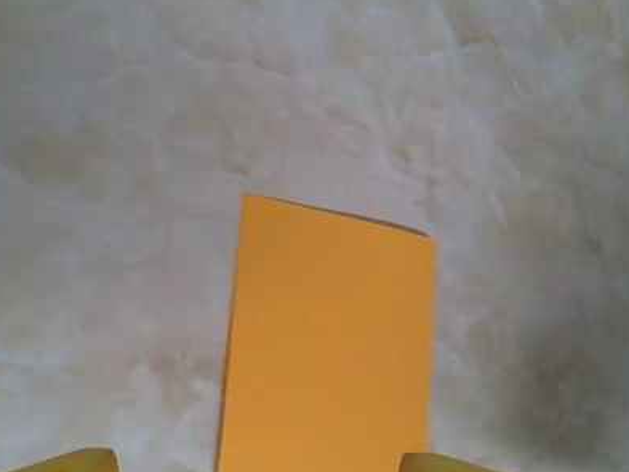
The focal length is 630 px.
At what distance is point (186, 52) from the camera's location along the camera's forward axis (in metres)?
0.22

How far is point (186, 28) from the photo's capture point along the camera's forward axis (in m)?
0.23

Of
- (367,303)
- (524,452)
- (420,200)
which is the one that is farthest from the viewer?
(524,452)

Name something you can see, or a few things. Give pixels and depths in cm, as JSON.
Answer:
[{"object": "paper", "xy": [328, 392], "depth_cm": 24.3}]

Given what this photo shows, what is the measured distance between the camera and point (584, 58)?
15.36 inches

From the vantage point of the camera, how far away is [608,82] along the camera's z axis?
1.325ft

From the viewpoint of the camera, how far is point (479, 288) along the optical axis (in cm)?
30.5

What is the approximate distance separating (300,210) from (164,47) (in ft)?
0.26

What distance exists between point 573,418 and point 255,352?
0.20 m

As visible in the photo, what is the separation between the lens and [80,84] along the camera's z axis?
0.20 m

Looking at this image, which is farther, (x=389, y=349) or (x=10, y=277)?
(x=389, y=349)

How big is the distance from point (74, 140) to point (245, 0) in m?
0.09

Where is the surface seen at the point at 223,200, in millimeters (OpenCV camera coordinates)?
(-33, -13, 226)

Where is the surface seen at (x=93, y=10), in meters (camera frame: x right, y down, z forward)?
(-0.073, -0.075, 0.205)

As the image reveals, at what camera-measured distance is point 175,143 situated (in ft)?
0.71

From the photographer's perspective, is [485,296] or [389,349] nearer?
[389,349]

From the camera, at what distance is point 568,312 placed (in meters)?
0.35

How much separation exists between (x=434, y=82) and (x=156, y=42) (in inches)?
5.56
